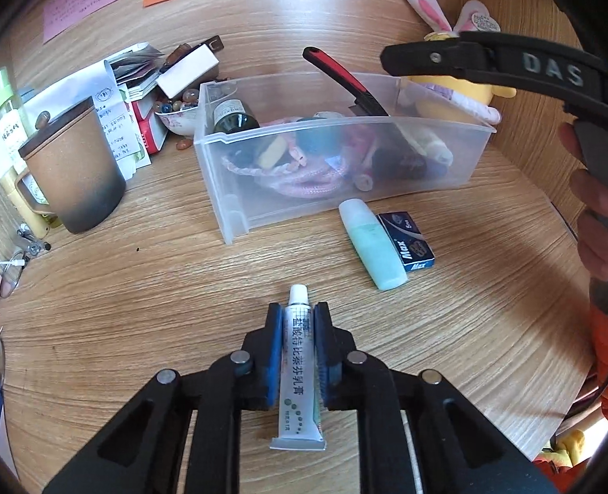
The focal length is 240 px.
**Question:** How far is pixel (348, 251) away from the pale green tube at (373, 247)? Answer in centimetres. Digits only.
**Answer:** 1.9

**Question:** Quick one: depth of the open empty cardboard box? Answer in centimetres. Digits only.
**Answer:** no open empty cardboard box in view

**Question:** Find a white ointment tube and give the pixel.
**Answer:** (300, 370)

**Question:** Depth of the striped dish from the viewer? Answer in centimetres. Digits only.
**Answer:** not found

